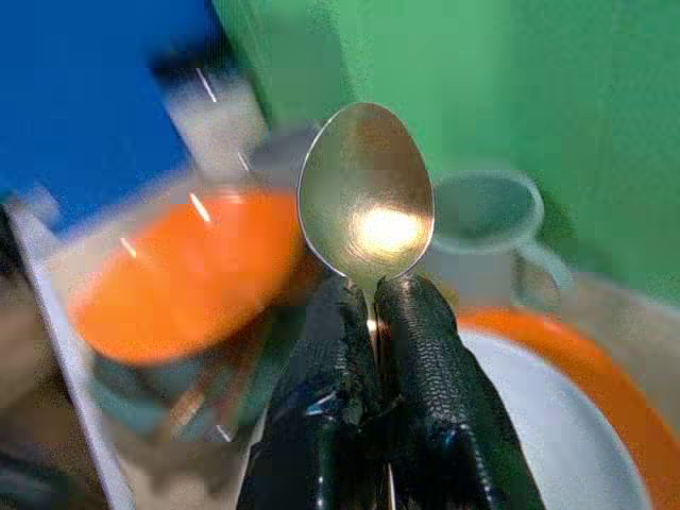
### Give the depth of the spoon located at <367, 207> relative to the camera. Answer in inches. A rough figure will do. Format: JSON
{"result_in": 5}

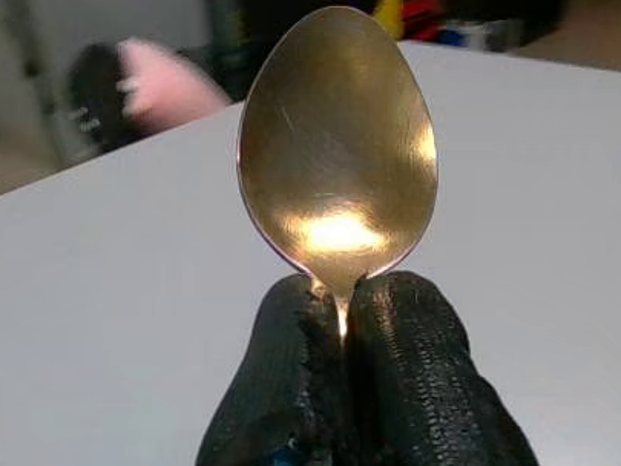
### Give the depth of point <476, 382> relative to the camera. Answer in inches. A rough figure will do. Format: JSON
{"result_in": 3}

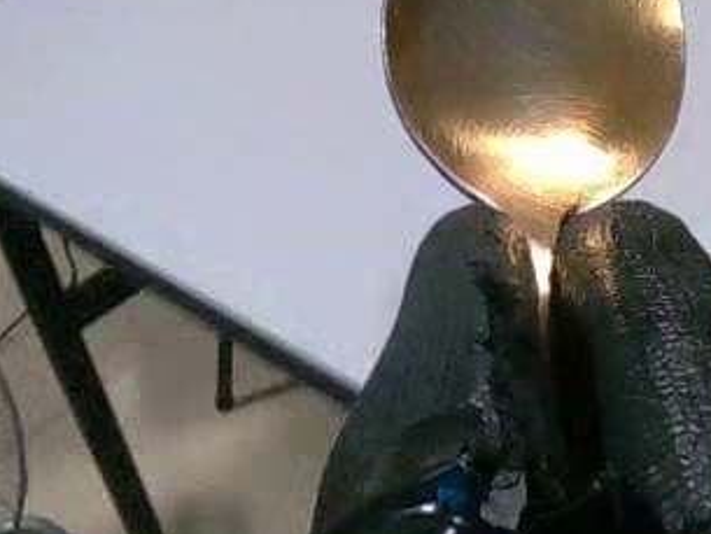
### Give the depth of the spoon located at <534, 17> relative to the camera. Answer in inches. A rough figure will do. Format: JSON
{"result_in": 5}

